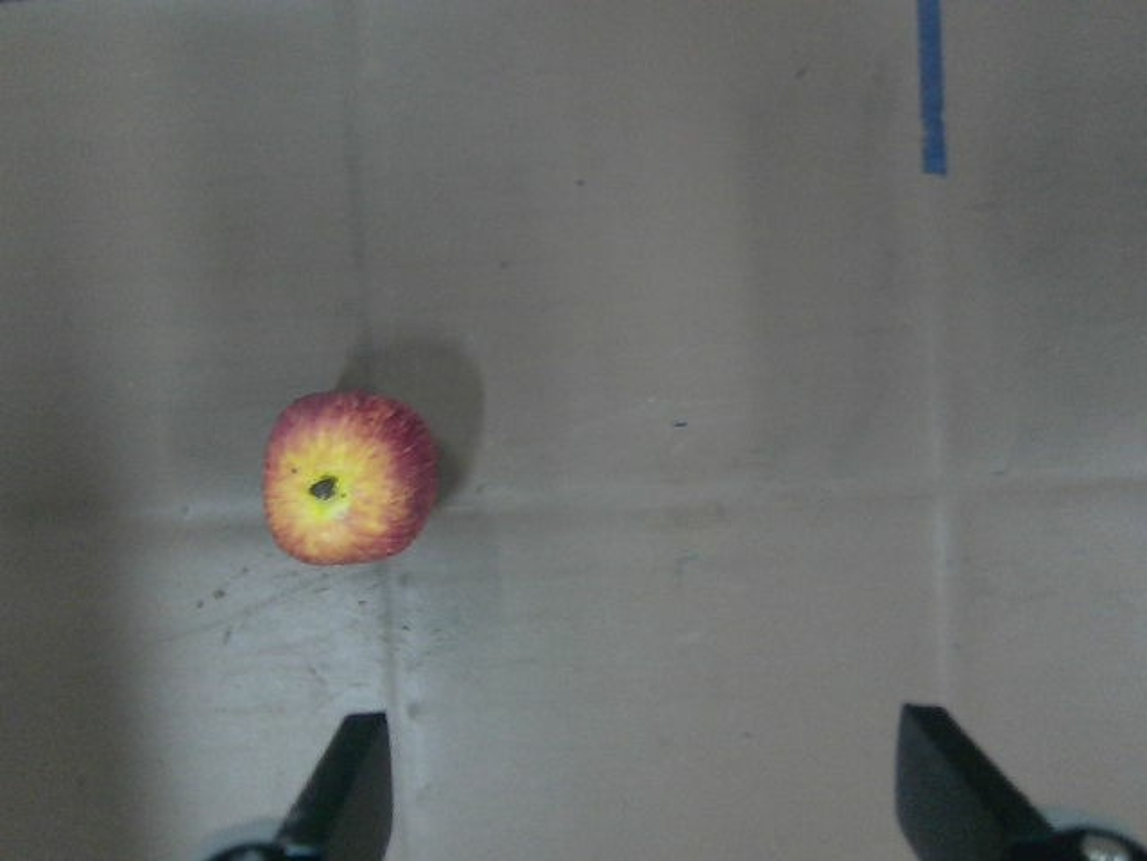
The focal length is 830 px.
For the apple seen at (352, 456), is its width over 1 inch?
yes
